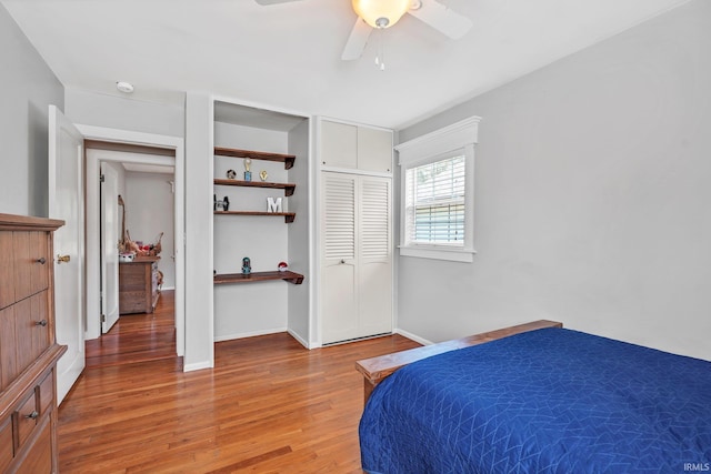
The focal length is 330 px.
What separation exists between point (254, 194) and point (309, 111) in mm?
1136

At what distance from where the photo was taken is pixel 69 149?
2.43 metres

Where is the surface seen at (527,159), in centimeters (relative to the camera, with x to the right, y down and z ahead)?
(126, -57, 240)

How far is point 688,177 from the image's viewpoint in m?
1.65

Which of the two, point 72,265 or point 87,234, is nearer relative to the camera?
point 72,265

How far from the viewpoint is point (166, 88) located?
269cm

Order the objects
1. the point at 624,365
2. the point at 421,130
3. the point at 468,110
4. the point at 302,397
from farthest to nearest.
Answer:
the point at 421,130
the point at 468,110
the point at 302,397
the point at 624,365

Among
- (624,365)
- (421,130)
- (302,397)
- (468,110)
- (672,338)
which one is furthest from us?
(421,130)

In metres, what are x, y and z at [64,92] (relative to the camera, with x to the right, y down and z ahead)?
(-2.39, -1.19, 2.70)

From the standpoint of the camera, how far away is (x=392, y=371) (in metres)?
1.47

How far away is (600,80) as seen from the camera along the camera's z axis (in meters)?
2.00

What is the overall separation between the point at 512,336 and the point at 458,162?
172cm

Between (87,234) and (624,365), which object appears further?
(87,234)

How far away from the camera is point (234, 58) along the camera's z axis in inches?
88.4

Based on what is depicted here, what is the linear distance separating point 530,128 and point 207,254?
9.22 ft

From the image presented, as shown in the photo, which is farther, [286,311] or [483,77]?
[286,311]

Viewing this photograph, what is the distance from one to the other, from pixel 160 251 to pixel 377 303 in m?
4.74

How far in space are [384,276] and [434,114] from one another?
1801 mm

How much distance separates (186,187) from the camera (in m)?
2.83

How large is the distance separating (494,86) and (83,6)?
2694 millimetres

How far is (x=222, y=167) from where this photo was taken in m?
3.57

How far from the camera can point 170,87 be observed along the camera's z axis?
8.76 feet

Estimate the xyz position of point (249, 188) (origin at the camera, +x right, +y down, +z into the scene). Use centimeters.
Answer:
(-120, -55, 370)
